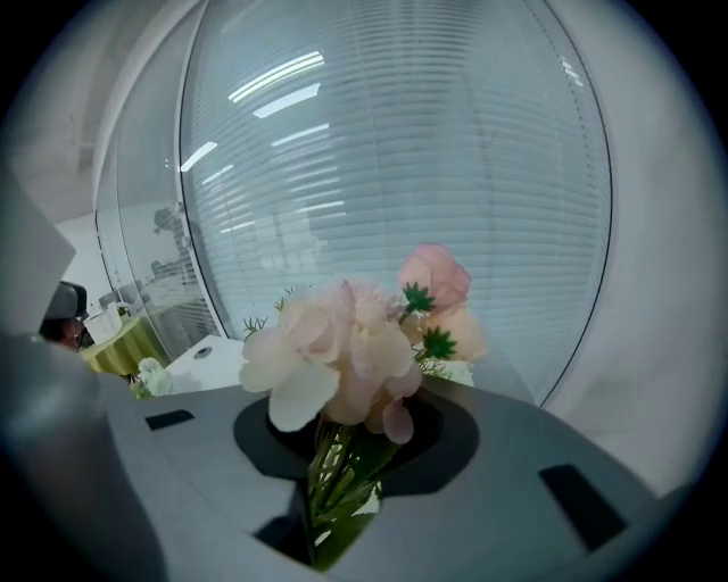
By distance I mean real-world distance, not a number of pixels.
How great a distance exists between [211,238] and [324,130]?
403 millimetres

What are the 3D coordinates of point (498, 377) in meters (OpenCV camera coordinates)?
(0.359, 0.246, 0.356)

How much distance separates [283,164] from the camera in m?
0.28

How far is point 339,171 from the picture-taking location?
26.5 centimetres

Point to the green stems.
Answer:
(333, 482)

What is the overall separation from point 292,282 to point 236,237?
7.50 inches

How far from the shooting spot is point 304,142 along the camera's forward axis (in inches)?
9.96

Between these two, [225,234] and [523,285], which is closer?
[523,285]

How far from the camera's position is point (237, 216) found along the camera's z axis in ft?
1.10

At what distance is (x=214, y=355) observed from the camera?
0.40 m

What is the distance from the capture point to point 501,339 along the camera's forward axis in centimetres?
32.0

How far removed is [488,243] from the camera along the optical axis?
26.1cm

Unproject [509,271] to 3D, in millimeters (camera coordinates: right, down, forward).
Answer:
(275, -28, 269)

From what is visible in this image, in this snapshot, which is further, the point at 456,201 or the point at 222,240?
the point at 222,240

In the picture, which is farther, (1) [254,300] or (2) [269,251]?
(1) [254,300]

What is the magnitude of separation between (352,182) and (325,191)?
5.0cm

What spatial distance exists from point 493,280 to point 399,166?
0.870ft

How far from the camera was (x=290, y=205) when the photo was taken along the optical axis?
0.30 metres
